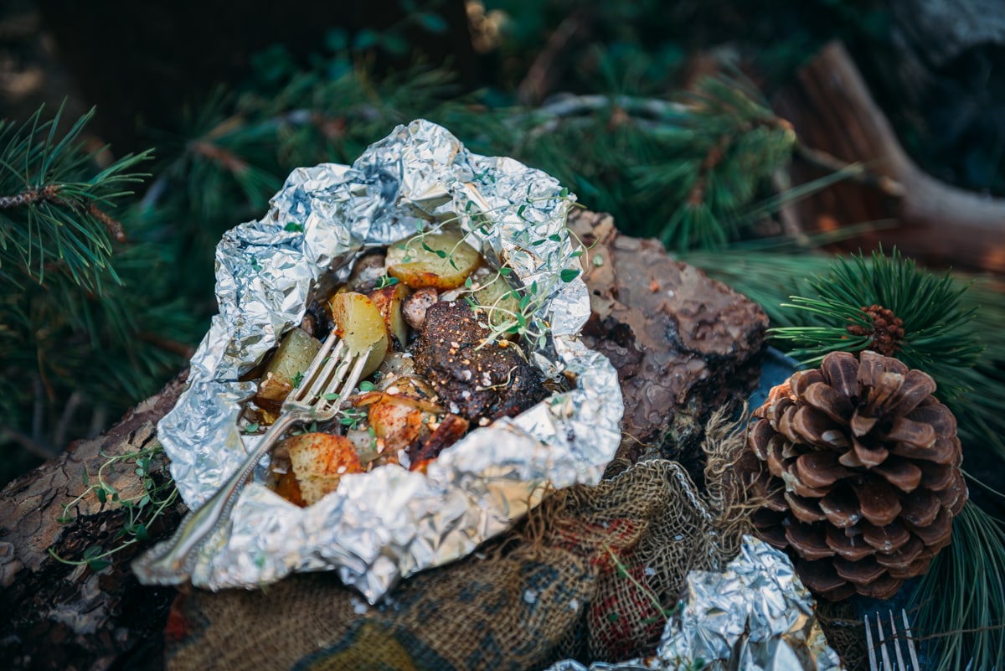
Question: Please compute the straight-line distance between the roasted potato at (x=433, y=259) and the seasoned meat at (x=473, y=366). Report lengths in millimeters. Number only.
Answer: 77

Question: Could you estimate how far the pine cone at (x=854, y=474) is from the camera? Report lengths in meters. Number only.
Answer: 0.404

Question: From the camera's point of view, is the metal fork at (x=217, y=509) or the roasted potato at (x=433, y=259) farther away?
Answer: roasted potato

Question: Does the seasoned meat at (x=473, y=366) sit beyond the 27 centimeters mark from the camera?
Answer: Yep

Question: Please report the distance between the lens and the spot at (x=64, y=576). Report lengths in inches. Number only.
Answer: 16.0

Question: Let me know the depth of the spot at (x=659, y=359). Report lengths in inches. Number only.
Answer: 18.4

